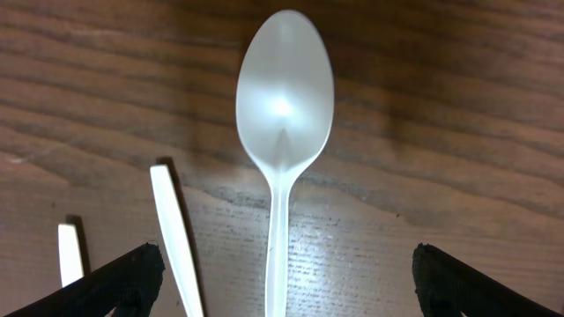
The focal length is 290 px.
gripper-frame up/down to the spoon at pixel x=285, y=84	Up by 4.9 cm
